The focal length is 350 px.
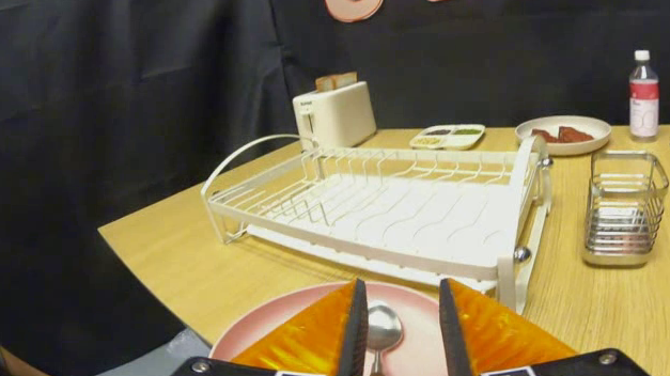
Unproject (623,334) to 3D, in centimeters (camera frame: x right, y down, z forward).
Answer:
(19.3, 13.4, 16.4)

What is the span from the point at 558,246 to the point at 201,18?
118.3cm

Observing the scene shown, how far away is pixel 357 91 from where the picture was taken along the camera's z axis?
2.583 ft

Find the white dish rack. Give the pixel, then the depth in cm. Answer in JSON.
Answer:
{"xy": [387, 207], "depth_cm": 45.3}

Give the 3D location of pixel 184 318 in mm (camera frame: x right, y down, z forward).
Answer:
(-163, 160, 320)

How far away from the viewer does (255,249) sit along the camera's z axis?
17.24 inches

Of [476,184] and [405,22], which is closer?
[476,184]

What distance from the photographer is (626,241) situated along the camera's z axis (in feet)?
0.702

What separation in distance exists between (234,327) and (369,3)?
988 mm

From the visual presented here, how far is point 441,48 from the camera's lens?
2.656 feet

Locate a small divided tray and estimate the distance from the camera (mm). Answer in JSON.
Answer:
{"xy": [448, 137], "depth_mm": 686}

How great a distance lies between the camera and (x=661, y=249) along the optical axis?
213 millimetres

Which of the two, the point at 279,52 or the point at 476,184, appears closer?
the point at 476,184

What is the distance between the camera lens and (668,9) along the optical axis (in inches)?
14.80

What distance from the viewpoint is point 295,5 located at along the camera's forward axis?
1.063 meters

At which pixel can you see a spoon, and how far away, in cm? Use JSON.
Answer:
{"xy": [383, 330], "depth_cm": 24.7}

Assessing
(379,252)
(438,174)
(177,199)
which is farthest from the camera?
(177,199)

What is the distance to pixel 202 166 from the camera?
3.580 ft

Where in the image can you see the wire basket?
(624,207)

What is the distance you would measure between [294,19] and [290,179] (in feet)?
2.644

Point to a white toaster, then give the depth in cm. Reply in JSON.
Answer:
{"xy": [335, 113], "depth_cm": 72.1}

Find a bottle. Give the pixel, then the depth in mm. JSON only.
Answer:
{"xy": [643, 95], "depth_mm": 407}

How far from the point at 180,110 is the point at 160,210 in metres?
0.489
